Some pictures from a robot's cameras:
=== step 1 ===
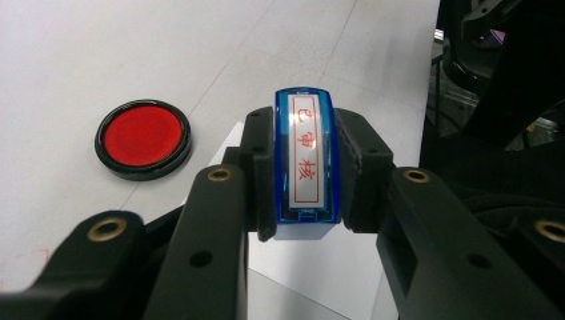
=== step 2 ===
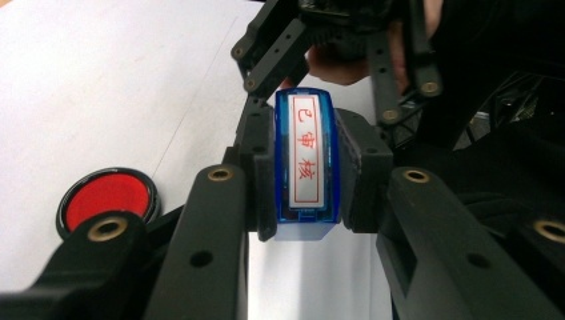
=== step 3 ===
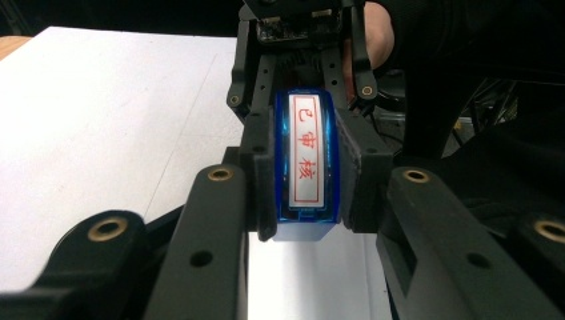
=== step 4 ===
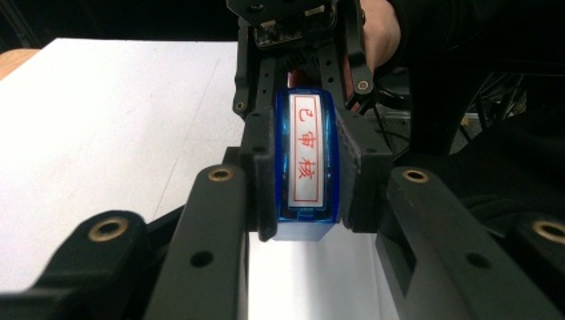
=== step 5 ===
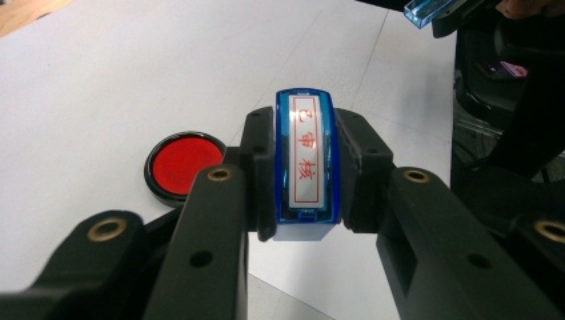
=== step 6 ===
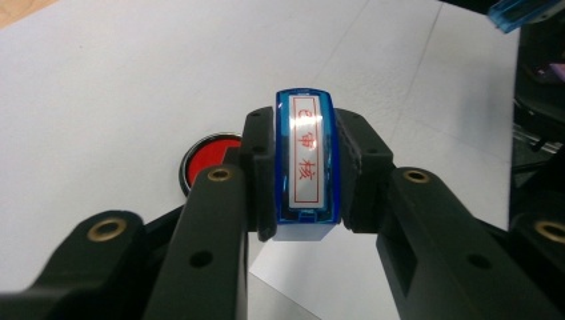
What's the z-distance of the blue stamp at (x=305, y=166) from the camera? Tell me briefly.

I'd estimate 93 millimeters.

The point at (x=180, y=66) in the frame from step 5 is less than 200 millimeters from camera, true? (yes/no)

no

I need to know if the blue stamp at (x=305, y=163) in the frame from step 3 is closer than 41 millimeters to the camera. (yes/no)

no

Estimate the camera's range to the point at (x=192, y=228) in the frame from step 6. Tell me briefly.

The point at (x=192, y=228) in the frame from step 6 sits about 60 millimeters away.

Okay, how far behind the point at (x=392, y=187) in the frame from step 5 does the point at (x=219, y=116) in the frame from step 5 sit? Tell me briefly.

Something like 206 millimeters.

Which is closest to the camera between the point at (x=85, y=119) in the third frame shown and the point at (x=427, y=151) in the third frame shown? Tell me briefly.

That would be the point at (x=85, y=119) in the third frame shown.

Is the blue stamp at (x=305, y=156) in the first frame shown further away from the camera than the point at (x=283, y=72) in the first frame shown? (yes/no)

no

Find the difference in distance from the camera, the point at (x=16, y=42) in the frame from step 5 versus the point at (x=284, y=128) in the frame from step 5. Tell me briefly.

About 226 millimeters.

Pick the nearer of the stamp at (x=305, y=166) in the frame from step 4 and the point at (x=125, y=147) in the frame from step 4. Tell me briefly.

The stamp at (x=305, y=166) in the frame from step 4 is in front.

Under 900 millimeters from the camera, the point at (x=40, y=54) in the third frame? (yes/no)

yes

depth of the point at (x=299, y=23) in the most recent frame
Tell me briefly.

345 millimeters from the camera.

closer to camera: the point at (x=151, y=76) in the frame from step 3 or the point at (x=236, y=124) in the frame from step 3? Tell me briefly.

Going with the point at (x=236, y=124) in the frame from step 3.

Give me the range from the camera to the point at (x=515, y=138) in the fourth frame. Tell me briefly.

Approximately 284 millimeters.

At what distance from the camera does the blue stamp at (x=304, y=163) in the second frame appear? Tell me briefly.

Its depth is about 93 millimeters.

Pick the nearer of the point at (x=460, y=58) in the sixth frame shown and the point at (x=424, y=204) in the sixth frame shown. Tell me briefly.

The point at (x=424, y=204) in the sixth frame shown.

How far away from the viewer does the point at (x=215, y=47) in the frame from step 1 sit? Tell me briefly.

Depth: 297 millimeters.

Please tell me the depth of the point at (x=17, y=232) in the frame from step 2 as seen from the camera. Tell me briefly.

The camera is 208 millimeters from the point at (x=17, y=232) in the frame from step 2.

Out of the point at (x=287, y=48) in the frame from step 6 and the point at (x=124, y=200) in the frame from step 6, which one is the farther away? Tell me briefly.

It's the point at (x=287, y=48) in the frame from step 6.

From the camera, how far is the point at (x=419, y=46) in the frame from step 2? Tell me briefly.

The point at (x=419, y=46) in the frame from step 2 sits about 148 millimeters away.

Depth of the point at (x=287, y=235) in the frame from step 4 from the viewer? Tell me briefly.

Roughly 109 millimeters from the viewpoint.

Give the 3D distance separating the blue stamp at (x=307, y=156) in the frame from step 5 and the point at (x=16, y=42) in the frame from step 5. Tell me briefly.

About 402 millimeters, straight-line.

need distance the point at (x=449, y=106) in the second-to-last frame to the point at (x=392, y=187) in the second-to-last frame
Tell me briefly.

Just about 307 millimeters.

